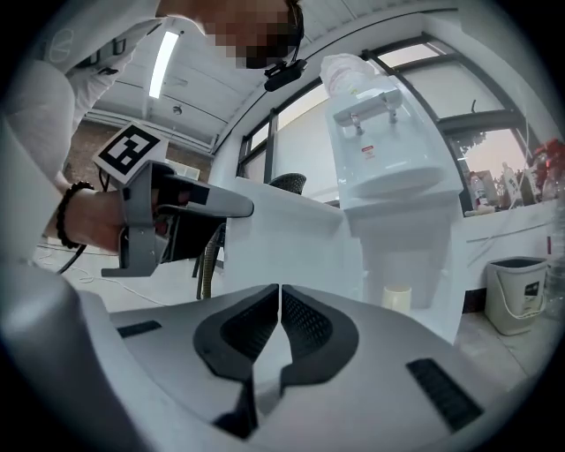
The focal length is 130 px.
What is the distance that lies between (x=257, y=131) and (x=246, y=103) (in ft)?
1.853

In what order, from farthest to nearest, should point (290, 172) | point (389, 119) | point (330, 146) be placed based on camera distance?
point (290, 172) → point (330, 146) → point (389, 119)

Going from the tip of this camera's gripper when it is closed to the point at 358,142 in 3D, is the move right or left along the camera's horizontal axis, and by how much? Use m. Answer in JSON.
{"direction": "right", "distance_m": 0.241}

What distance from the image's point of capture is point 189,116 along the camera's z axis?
6.830 feet

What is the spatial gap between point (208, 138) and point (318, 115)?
112.25 inches

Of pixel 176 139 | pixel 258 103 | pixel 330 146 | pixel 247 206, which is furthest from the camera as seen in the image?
pixel 176 139

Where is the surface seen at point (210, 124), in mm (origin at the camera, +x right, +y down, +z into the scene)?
(-1619, -2191, 2410)

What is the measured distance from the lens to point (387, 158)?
0.278 m

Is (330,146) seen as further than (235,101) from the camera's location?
No

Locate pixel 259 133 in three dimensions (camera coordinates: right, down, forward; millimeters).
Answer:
(-431, -1705, 2292)

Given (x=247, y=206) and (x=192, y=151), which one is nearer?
(x=247, y=206)

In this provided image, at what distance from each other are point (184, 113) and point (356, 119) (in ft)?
11.304

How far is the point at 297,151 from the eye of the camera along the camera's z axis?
57.72 inches

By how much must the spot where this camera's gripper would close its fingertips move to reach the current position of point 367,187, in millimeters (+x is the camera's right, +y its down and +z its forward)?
(204, -132, 166)

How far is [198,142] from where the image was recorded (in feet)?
8.094

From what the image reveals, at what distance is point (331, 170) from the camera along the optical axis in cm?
112.3

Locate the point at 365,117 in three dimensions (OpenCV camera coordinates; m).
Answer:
(0.271, -0.338, 0.325)

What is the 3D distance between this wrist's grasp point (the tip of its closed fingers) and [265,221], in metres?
0.086

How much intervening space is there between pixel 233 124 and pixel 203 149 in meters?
1.046

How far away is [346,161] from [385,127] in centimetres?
16.8

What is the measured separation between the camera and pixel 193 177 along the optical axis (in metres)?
2.568

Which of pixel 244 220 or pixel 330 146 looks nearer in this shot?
pixel 244 220

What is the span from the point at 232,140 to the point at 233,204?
2.928 meters

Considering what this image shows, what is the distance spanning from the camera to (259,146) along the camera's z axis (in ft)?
6.483

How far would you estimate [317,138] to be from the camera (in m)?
1.274

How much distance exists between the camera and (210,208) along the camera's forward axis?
128 millimetres
